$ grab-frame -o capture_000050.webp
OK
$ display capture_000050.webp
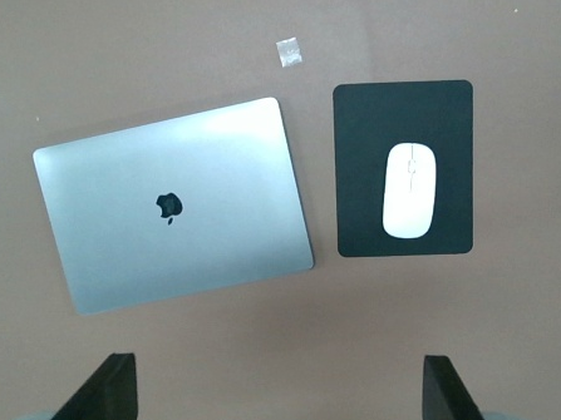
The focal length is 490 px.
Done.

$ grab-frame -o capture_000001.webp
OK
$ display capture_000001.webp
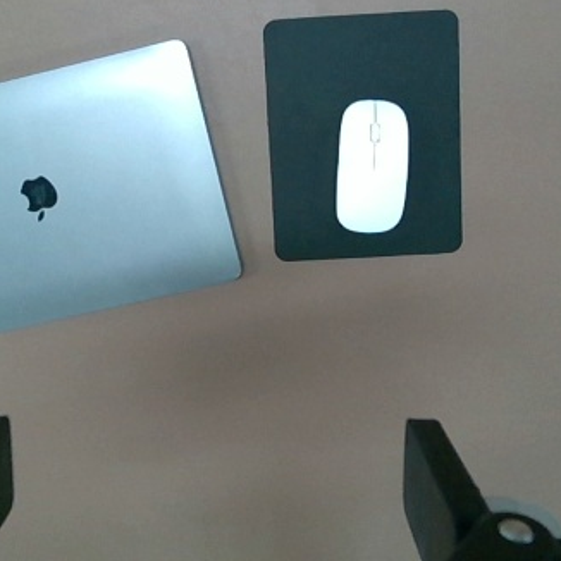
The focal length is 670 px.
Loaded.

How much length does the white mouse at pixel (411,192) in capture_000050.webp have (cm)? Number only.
11.4
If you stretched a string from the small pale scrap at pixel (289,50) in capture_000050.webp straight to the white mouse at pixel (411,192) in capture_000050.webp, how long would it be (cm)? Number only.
21.9
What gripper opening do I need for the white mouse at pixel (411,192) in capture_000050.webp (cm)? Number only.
5.9
